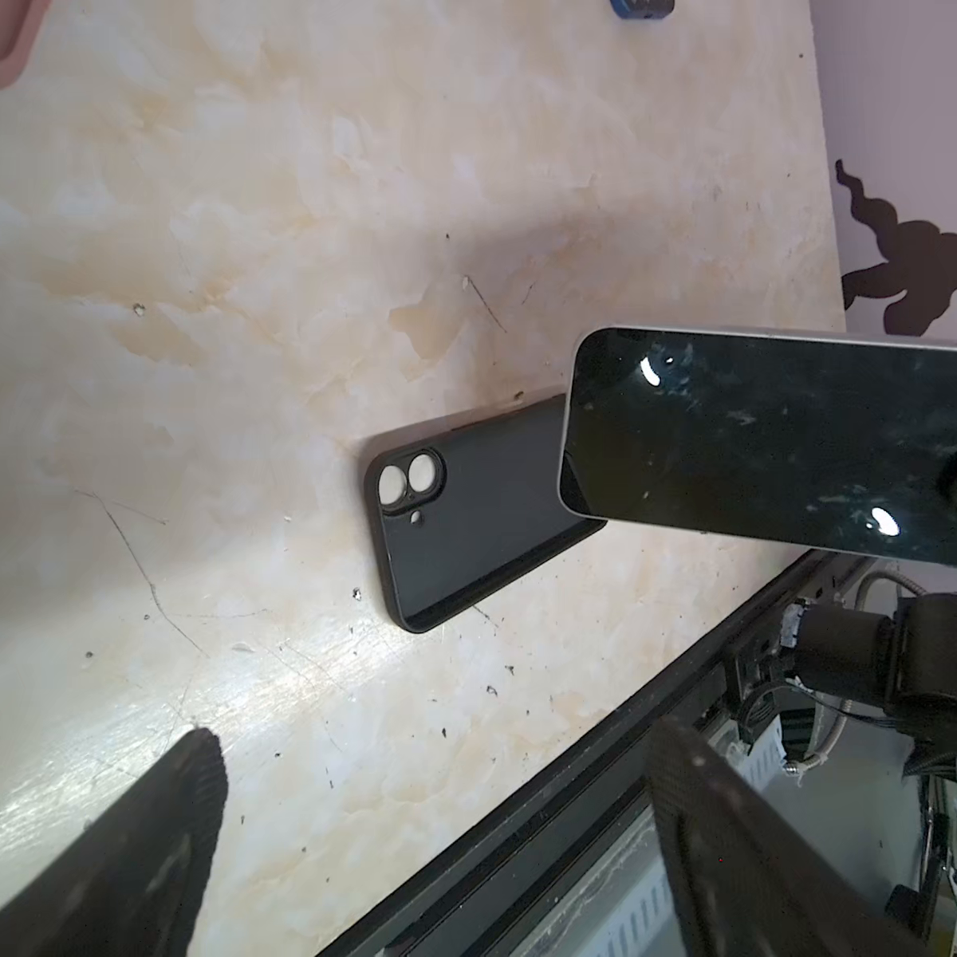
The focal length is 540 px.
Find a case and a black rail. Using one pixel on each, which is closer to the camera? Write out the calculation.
Case: at (478, 531), depth ≈ 25.5 cm
Black rail: at (570, 796), depth ≈ 28.7 cm
Compare the depths: 25.5 < 28.7
Answer: case
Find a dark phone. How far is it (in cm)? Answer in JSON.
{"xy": [820, 439], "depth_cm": 17.4}
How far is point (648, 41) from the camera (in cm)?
36.1
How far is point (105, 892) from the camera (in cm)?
6.2
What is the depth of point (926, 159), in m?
0.549
